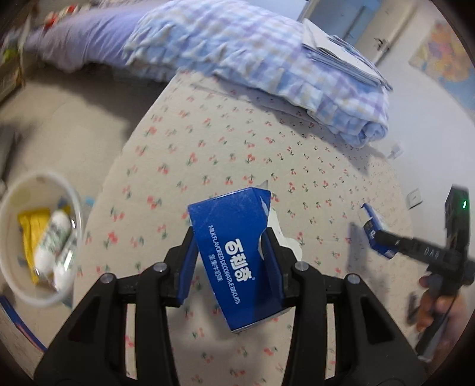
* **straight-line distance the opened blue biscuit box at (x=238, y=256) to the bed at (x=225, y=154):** 17.4 centimetres.
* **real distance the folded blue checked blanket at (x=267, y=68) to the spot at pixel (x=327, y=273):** 36.5 centimetres.
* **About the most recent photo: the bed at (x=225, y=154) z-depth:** 25.5 centimetres.
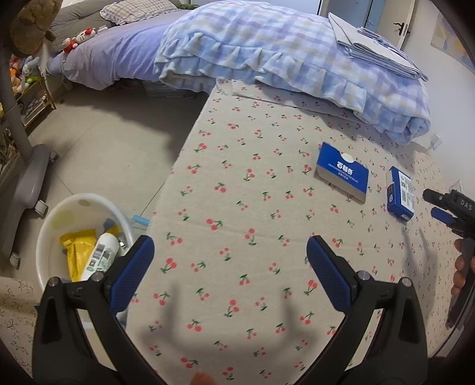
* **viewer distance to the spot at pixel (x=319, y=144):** 27.1 centimetres.
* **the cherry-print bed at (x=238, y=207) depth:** 20.3 centimetres.
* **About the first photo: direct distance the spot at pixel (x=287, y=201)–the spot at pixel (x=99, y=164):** 57.6 centimetres.
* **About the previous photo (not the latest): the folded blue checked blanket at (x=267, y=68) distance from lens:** 29.2 centimetres.
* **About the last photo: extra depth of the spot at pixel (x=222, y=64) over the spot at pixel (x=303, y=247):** 13.9 centimetres.
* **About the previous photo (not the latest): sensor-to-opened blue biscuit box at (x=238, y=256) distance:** 10.4 centimetres.
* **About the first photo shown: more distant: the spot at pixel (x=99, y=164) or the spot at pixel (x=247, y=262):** The spot at pixel (x=99, y=164).
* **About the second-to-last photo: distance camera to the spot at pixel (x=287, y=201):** 25.0 centimetres.
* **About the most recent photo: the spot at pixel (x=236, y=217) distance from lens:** 19.8 centimetres.
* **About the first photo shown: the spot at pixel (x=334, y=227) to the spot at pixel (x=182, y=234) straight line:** 23.2 centimetres.
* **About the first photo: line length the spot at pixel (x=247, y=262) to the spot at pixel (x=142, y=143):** 20.2 centimetres.
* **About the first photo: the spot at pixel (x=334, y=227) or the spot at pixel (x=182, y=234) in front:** The spot at pixel (x=182, y=234).
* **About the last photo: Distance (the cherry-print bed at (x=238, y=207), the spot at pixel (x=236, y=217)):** 1.1 centimetres.
